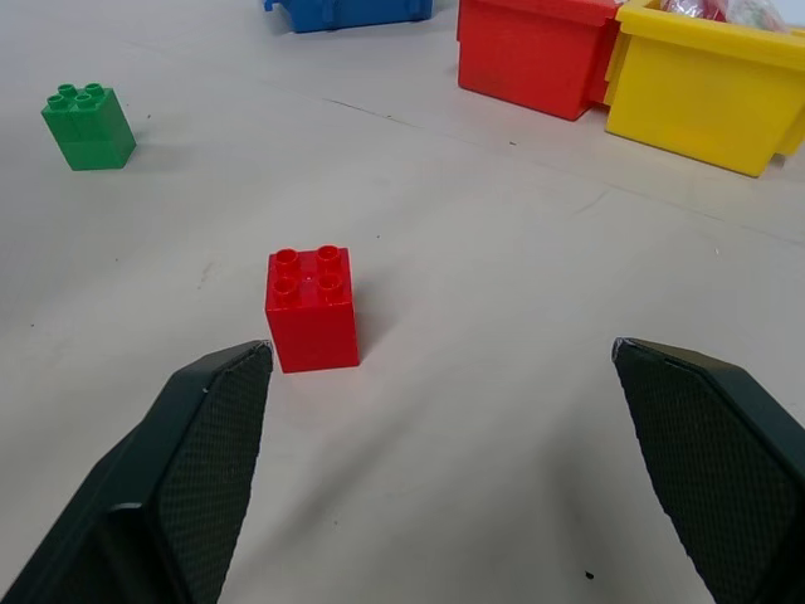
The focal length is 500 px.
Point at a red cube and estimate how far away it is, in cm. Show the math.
Location: (311, 310)
Edge pixels: (304, 251), (316, 370)
Apparent span = sqrt((316 - 304)**2 + (370 - 251)**2) = 120 px
True span ~ 4.3 cm
Distance = focal length * true span / apparent span = 500 * 4.3 / 120 = 17.9 cm
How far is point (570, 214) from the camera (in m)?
0.25
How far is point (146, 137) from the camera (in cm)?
31.6
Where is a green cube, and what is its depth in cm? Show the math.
Location: (87, 125)
Edge pixels: (56, 141), (122, 112)
Apparent span = sqrt((122 - 56)**2 + (141 - 112)**2) = 72 px
True span ~ 3.9 cm
Distance = focal length * true span / apparent span = 500 * 3.9 / 72 = 27.1 cm
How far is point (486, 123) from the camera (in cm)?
32.9
